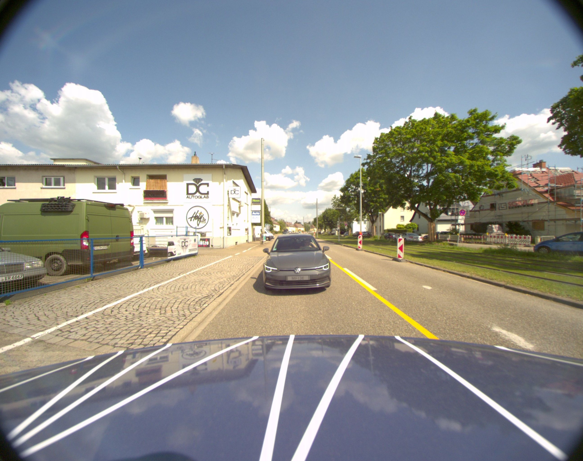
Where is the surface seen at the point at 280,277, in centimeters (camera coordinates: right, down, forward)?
(-29, 103, 474)

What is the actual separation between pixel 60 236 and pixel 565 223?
3995cm

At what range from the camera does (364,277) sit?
7.08 metres

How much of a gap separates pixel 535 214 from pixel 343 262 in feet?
99.7

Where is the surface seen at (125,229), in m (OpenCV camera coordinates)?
(-6.78, -0.13, 8.31)

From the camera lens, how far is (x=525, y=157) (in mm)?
25113

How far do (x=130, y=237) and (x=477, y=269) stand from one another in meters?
14.7

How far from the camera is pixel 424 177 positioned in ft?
90.3

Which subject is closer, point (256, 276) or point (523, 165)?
point (256, 276)

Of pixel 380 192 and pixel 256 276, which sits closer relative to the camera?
pixel 256 276

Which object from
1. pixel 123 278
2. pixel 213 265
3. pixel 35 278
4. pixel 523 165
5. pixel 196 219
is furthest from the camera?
pixel 523 165

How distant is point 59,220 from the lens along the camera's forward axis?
6625 mm

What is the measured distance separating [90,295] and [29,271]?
1295 mm

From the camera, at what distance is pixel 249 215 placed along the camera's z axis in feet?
88.1

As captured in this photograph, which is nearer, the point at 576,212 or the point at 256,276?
the point at 256,276

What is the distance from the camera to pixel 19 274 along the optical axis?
4.51 metres

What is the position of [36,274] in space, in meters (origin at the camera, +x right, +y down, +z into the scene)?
(-5.88, 0.95, 4.71)

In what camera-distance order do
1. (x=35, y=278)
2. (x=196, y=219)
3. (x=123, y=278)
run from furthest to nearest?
1. (x=196, y=219)
2. (x=123, y=278)
3. (x=35, y=278)

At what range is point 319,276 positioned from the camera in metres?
4.99

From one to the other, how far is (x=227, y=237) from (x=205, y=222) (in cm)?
223

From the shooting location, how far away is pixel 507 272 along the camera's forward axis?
323 inches

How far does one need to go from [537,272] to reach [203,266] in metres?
14.0

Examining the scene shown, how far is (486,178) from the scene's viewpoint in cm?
2029
